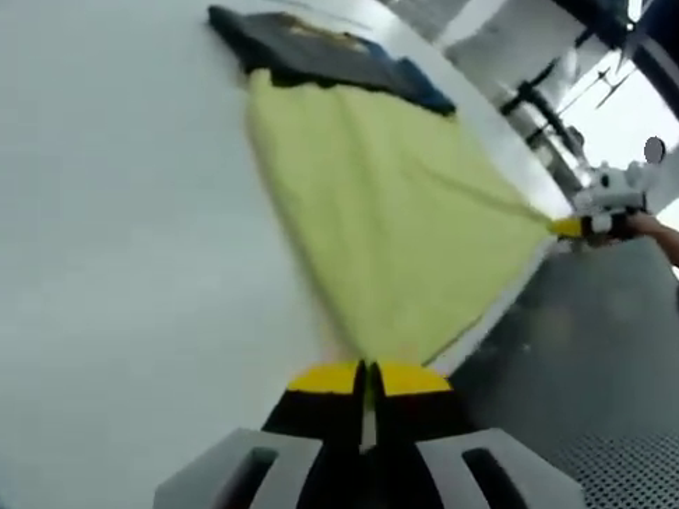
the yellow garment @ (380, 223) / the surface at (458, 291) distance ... 75 millimetres
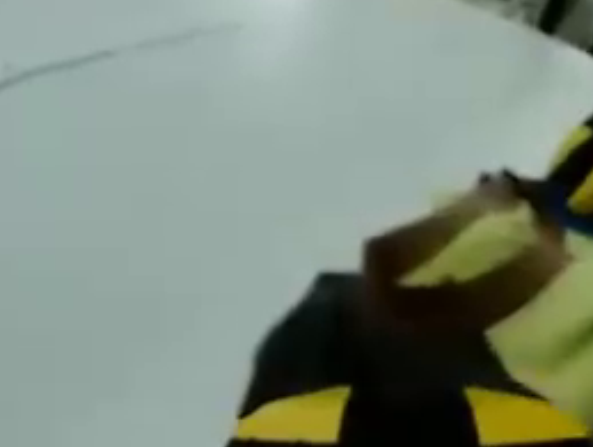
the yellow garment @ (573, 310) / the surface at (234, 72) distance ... 353 millimetres
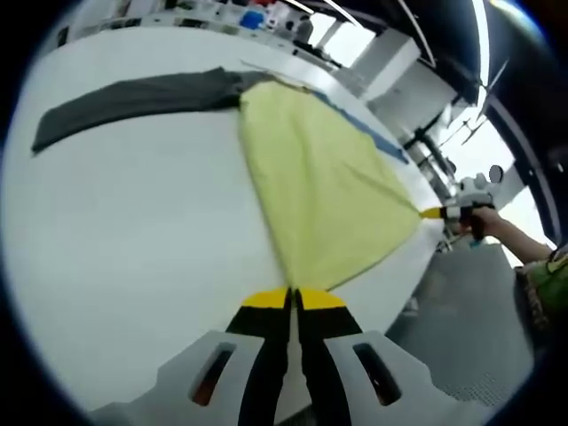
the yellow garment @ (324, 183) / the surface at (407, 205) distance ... 236 millimetres
